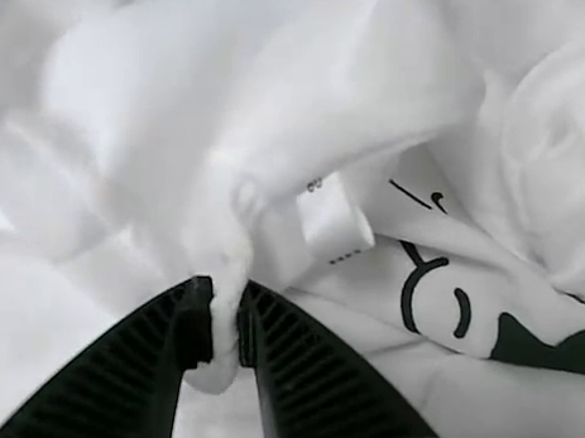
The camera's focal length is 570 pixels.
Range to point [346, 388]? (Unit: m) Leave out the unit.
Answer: 0.096
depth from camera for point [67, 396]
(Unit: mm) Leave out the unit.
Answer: 91
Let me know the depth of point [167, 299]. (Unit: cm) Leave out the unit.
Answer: 12.1
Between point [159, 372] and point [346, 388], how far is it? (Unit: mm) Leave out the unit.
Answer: 32
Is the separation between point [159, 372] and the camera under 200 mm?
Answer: Yes.
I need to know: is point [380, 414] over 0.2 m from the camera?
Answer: No.
